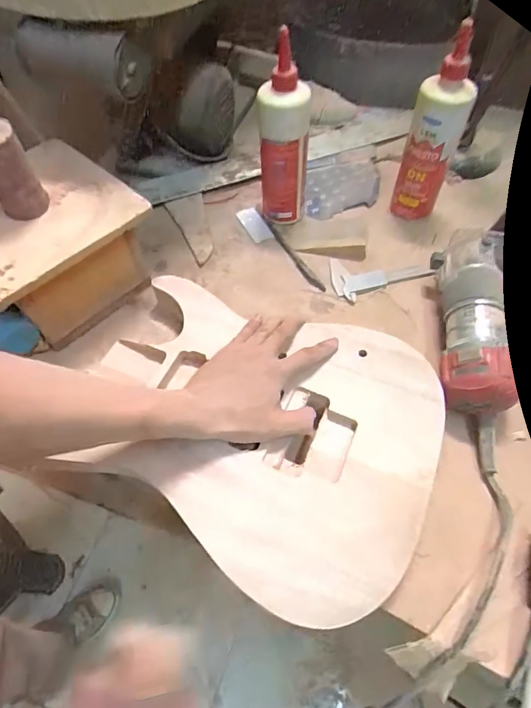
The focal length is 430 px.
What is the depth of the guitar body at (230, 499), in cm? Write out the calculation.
Edge pixels: (94, 367), (423, 522)
Real size ≈ 37.2 cm
Size in the image = √((423 − 94)² + (522 − 367)²) = 364 px
Depth = focal length × real size ÷ size in the image = 430 × 37.2 ÷ 364 = 43.9 cm
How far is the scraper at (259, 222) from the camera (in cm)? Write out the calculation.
Edge pixels: (247, 208), (320, 291)
Real size ≈ 16.2 cm
Size in the image = √((320 − 247)² + (291 − 208)²) = 111 px
Depth = focal length × real size ÷ size in the image = 430 × 16.2 ÷ 111 = 62.8 cm
